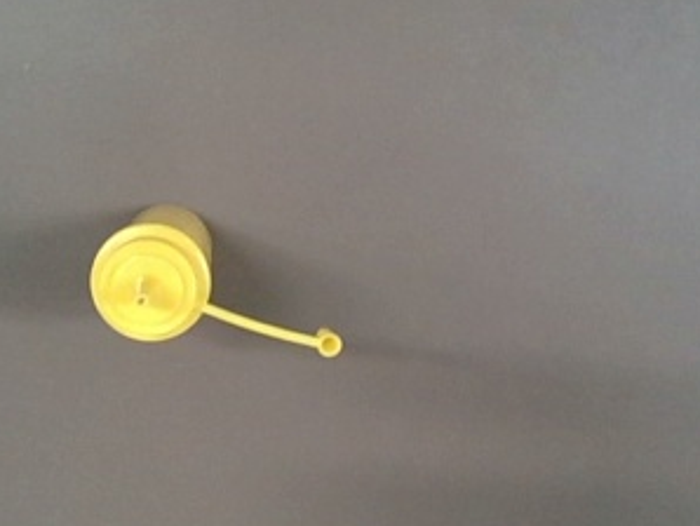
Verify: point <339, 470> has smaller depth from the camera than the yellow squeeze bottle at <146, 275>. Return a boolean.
false
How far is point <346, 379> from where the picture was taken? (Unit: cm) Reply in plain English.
The picture puts point <346, 379> at a depth of 51.8 cm.
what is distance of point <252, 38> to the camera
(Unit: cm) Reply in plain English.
Judging by eye, point <252, 38> is 48.5 cm from the camera.
